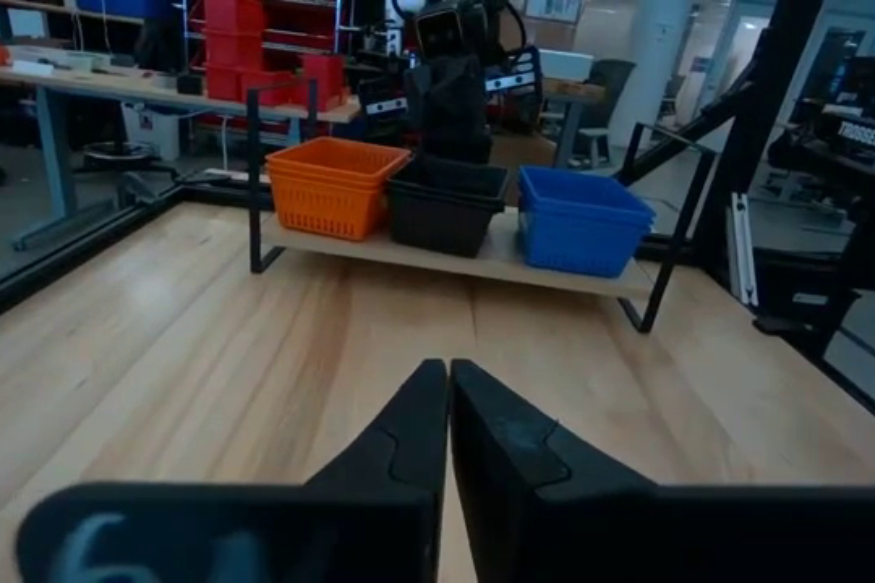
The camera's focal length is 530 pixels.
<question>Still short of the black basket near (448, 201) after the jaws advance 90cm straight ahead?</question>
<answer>no</answer>
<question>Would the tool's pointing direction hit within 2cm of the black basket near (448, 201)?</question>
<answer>no</answer>
